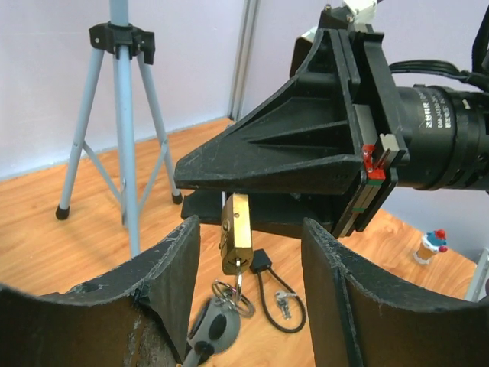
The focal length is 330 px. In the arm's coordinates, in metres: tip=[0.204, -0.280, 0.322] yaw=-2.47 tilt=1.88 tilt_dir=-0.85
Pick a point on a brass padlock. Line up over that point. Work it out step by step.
Brass padlock: pixel (235, 245)
Where the gripper would land: (251, 225)
Offset right in the picture ≈ -0.006 m
Offset up in the picture ≈ -0.019 m
Picture right, in the arm's axes = (cos(yaw), sin(yaw)) = (cos(-2.47), sin(-2.47)) = (-0.783, -0.622)
Picture up, in the arm's axes = (-sin(yaw), cos(yaw)) = (0.622, -0.783)
Move = offset right × picture right + offset up × picture up = -0.006 × (-0.783, -0.622) + (-0.019) × (0.622, -0.783) = (-0.007, 0.019) m
Goal = tip + move = (0.204, -0.280) + (-0.007, 0.019) = (0.197, -0.261) m
Distance to move = √((-0.007)² + 0.019²) = 0.02025 m
Already lined up (within 0.02 m)? 0.02025 ≥ 0.02, so no
